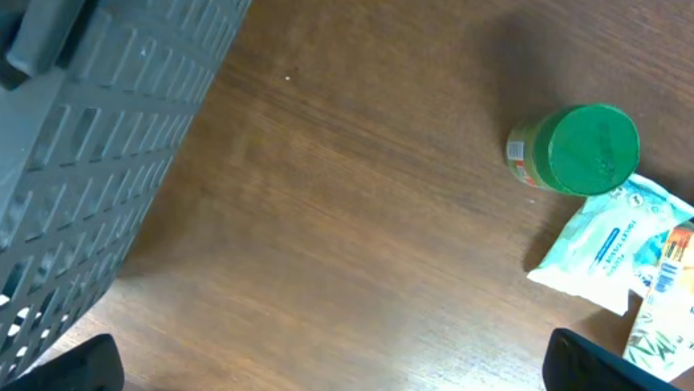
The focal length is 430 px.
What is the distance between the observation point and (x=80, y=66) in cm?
14.7

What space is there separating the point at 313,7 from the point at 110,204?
0.764 ft

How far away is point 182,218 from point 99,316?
0.127 meters

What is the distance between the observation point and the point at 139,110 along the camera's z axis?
0.725 ft

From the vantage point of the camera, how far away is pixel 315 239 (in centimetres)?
39.5

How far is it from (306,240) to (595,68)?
29.9 cm

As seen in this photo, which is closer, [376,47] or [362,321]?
[376,47]

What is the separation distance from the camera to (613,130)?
305 mm

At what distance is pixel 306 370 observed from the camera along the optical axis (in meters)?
0.411

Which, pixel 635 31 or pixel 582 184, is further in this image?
pixel 635 31

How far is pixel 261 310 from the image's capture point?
40.2 centimetres

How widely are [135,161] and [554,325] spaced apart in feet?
1.274

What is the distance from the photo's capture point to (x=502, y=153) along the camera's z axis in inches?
15.35

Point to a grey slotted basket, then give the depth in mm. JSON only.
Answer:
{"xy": [44, 137], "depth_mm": 150}

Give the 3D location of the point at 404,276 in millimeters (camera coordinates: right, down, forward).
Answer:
(53, 75, 401)

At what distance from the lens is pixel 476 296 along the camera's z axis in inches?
15.95

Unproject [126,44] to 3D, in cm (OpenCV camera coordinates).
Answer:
(-8.9, -6.1, 17.1)

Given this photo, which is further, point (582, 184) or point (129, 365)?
point (129, 365)
